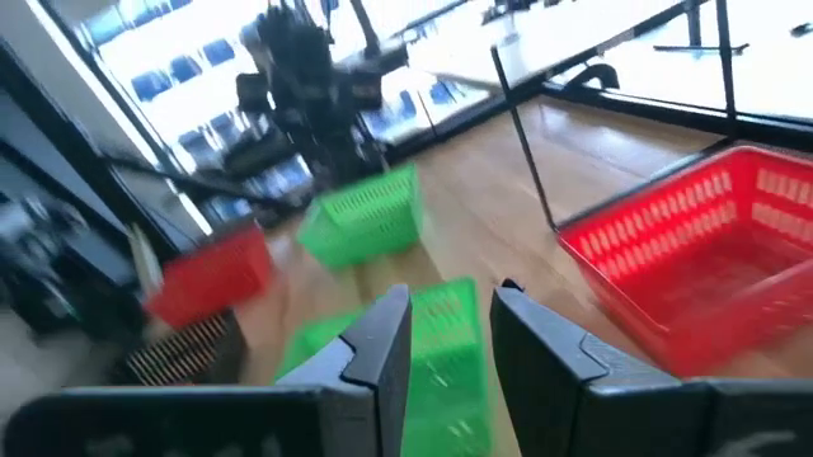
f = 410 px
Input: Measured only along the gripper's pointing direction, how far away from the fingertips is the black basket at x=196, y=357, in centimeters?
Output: 27.0
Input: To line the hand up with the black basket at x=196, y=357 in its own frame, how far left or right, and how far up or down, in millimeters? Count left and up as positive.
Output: 248, -232
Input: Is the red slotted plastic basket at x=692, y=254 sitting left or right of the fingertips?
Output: right
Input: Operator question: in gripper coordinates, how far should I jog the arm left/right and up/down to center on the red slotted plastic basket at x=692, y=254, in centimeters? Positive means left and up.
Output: -19.5, -6.8
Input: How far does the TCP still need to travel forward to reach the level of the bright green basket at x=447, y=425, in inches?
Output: 3.1
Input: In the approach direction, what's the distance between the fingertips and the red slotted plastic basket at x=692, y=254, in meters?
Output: 0.180
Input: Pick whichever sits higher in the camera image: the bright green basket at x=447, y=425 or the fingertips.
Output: the fingertips
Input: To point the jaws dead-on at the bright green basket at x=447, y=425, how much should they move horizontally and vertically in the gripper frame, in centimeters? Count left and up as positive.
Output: -0.8, -12.6
